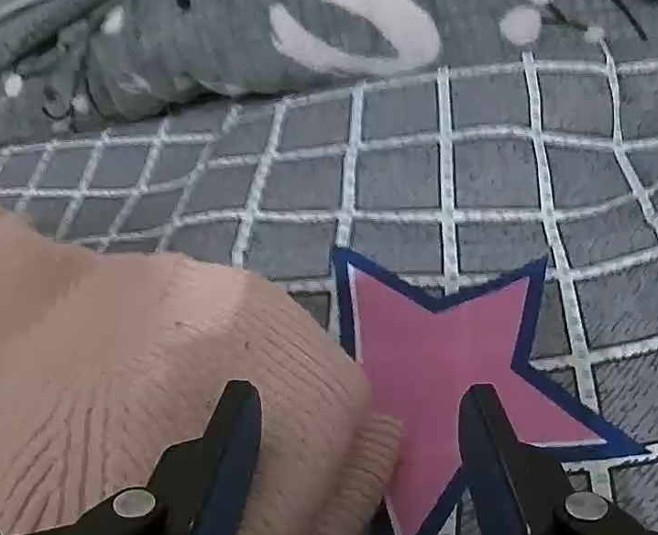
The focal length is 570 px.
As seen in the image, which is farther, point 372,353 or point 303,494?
point 372,353

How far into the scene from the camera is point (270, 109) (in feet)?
0.968

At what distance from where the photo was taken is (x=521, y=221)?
0.218m

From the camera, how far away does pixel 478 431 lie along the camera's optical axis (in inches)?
4.06

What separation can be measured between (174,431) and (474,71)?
0.216 m

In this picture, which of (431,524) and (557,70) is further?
(557,70)

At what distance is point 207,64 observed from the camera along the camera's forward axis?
0.318m

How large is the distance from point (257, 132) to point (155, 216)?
6.8 cm

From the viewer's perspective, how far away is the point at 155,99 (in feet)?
1.130

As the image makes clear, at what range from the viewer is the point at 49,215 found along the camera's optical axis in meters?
0.300

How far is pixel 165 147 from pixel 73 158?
0.220 feet

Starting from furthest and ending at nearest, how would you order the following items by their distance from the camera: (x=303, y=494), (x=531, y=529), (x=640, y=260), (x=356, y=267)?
(x=356, y=267)
(x=640, y=260)
(x=303, y=494)
(x=531, y=529)

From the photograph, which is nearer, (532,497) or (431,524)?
(532,497)

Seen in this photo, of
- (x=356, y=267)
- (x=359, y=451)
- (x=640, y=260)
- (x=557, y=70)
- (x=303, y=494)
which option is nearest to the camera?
(x=303, y=494)

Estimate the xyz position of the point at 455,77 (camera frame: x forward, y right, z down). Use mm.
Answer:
(259, 61, -92)

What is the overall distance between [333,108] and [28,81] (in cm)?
25.4

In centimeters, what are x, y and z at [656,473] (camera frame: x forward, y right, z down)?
(12.5, 8.7, 5.6)

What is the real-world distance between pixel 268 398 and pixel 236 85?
23.6 cm

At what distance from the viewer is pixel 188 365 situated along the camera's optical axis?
139 millimetres

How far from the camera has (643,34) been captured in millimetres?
235

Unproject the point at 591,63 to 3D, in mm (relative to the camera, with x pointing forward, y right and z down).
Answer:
(239, 126, -98)

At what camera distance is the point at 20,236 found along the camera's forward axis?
0.714 feet

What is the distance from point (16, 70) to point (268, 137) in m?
0.243
